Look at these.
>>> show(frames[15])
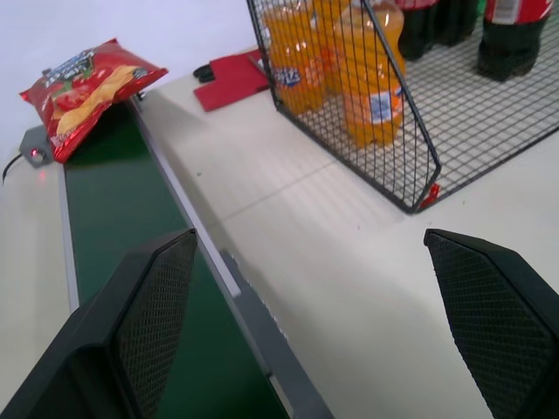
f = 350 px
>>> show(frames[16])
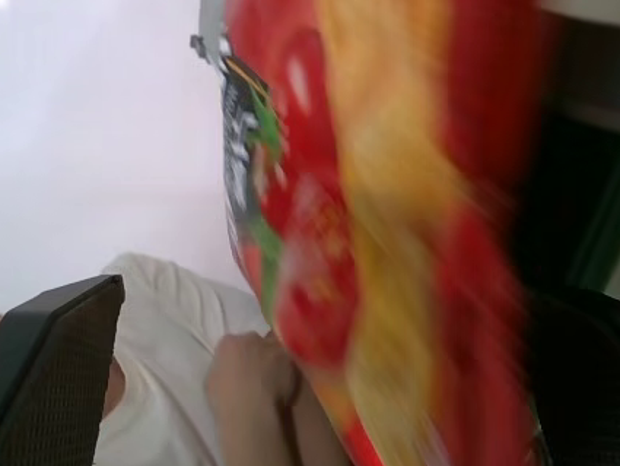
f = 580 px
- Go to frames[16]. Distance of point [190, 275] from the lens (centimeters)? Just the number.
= 71.3
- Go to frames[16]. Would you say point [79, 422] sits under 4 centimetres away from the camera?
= No.
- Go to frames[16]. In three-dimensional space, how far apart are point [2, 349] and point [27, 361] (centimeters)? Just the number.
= 0.5
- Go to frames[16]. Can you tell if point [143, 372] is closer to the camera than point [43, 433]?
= No.
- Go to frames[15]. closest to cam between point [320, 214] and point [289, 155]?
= point [320, 214]
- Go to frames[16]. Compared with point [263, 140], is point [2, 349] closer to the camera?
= Yes.
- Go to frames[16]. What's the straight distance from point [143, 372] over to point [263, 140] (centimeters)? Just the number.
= 54.7
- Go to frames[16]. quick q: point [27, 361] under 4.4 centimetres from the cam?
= No.
